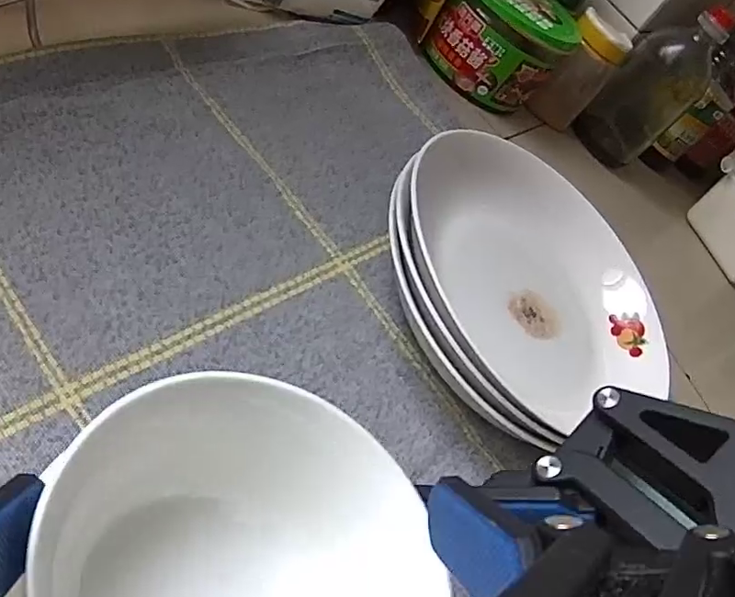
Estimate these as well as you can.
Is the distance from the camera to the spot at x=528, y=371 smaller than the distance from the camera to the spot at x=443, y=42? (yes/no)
Yes.
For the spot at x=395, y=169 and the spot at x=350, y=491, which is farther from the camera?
The spot at x=395, y=169.
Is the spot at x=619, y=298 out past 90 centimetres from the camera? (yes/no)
No.
